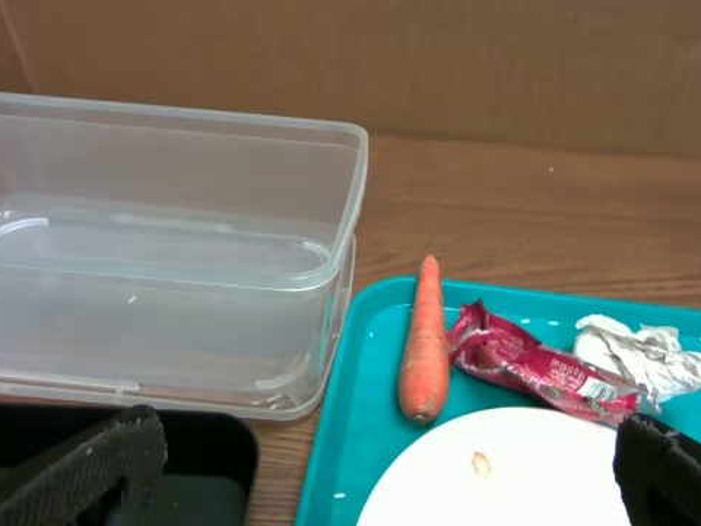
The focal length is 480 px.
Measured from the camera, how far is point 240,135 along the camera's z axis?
0.358 m

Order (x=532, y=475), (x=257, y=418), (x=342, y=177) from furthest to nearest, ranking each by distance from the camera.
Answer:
(x=342, y=177), (x=257, y=418), (x=532, y=475)

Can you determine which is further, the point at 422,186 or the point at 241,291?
the point at 422,186

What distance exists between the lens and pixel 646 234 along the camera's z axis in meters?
0.435

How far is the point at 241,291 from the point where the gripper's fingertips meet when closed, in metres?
0.131

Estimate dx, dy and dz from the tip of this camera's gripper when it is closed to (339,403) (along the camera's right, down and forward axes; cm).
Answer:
(-1.3, 4.5, 17.2)

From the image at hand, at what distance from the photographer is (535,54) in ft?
1.737

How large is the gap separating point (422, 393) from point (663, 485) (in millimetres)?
186

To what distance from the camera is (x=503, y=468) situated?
0.242 metres

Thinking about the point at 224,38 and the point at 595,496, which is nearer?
the point at 595,496

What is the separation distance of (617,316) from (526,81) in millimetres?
337

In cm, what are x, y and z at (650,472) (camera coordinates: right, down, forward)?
(5.3, 3.7, 7.9)

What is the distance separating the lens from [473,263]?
0.393 meters

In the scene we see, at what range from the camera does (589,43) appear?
1.690 feet

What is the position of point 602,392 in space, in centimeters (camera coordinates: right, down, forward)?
(14.4, 7.4, 25.8)

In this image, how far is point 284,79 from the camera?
22.95 inches

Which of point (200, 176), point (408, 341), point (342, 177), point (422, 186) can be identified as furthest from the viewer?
point (422, 186)

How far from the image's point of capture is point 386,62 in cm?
55.6

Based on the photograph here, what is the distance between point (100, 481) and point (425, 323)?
232 millimetres

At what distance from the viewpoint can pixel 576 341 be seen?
0.290 m

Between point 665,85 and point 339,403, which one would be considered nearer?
point 339,403

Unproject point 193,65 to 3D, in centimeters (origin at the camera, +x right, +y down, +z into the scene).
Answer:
(-18.7, -23.8, 58.5)

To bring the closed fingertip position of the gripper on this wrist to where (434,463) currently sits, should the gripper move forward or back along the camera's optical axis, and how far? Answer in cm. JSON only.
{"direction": "forward", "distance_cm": 14.1}

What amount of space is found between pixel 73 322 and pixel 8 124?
0.168 m

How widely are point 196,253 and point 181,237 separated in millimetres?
26

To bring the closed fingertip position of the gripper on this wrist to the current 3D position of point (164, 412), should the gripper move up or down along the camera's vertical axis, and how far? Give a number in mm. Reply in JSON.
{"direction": "down", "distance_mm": 35}

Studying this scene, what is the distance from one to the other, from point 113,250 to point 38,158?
94 millimetres
